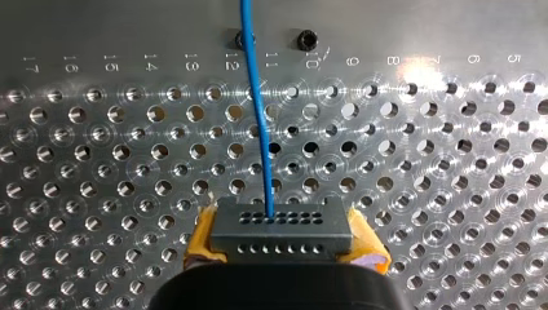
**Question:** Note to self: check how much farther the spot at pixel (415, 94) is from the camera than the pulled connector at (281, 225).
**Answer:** ~8.5 cm

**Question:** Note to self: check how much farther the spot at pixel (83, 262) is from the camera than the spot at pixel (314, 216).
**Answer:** ~10.2 cm

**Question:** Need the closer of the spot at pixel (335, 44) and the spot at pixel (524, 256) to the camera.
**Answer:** The spot at pixel (335, 44)

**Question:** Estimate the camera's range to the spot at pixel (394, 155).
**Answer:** ~20.7 cm

